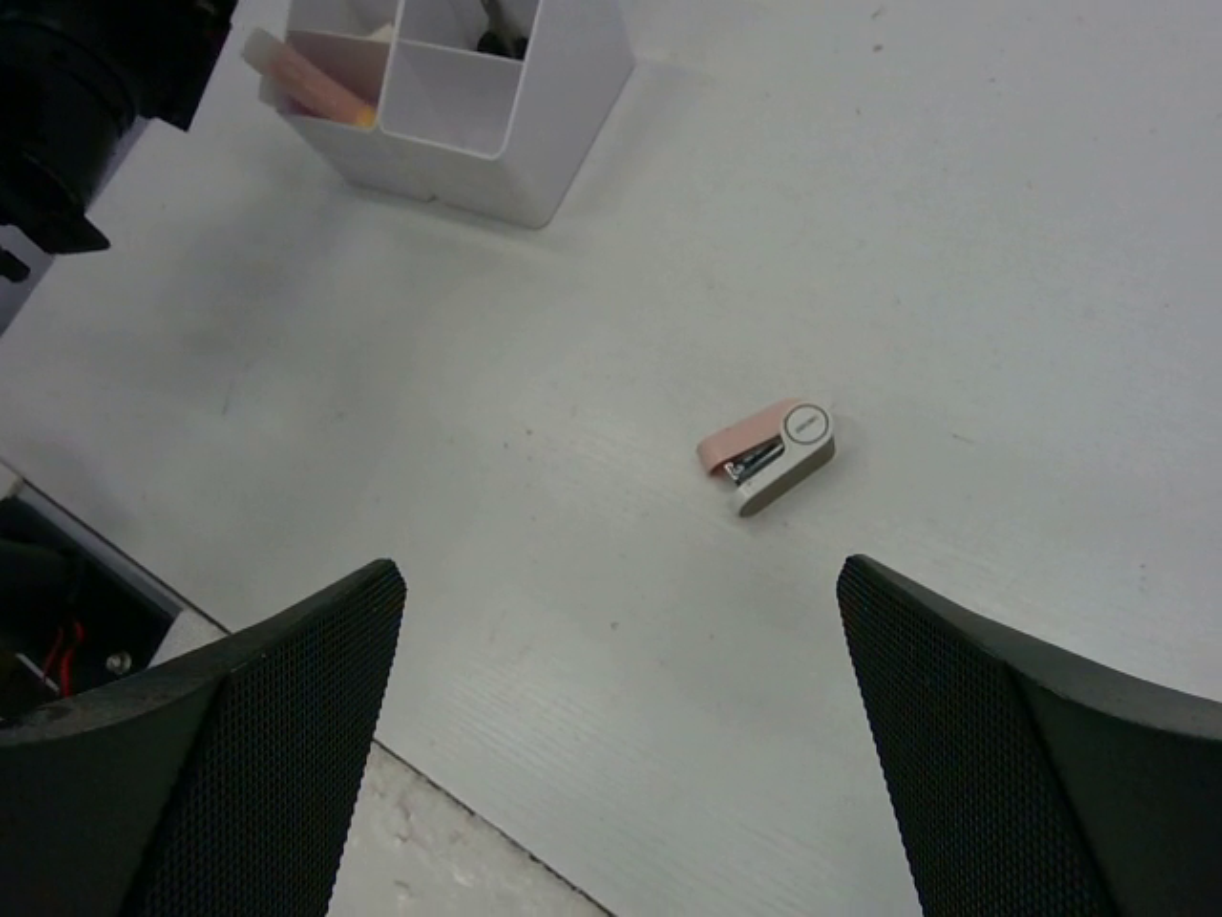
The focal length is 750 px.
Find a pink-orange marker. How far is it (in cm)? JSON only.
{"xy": [329, 100], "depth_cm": 46.7}
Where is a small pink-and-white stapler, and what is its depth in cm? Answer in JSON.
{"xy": [770, 449], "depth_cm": 36.7}
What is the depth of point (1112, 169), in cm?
38.4
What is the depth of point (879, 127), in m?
0.431
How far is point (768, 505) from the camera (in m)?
0.378
